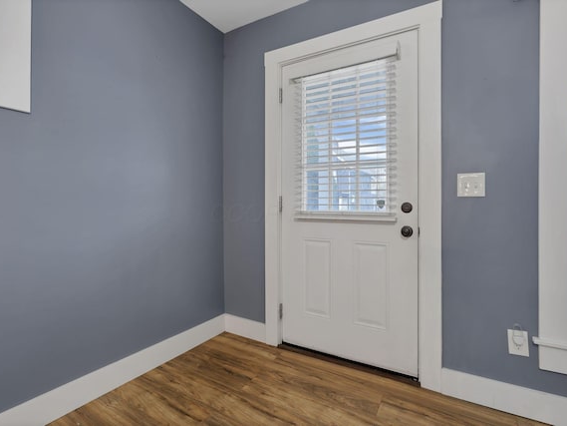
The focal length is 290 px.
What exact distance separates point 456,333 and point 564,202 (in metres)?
0.81

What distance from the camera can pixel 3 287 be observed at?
3.87ft

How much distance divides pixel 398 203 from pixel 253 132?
1.16 metres

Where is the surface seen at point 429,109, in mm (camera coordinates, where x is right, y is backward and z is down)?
(797, -1608, -566)

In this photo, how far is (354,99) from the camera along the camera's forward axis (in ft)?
5.99

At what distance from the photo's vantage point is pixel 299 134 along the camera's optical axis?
2030mm

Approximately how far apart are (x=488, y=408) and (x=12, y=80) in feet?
8.79

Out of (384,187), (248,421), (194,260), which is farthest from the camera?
(194,260)

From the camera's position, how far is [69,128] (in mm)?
1392

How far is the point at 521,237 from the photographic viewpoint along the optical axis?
145 cm

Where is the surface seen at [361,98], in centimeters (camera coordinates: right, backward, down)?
(48, -181, -71)

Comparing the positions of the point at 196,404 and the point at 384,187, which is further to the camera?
the point at 384,187

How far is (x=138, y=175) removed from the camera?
172 cm

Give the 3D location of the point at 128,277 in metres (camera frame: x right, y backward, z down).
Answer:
(-0.91, -1.67, 0.38)

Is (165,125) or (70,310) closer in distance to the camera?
(70,310)

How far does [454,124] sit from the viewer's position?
1.57 metres

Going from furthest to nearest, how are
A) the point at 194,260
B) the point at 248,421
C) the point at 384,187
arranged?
1. the point at 194,260
2. the point at 384,187
3. the point at 248,421

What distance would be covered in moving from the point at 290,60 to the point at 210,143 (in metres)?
0.83

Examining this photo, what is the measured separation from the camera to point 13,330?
1208 mm

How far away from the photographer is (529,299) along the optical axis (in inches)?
56.5

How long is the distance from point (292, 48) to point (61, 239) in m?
1.82

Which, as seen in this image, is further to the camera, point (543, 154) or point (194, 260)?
point (194, 260)

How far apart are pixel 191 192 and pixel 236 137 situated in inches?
22.6
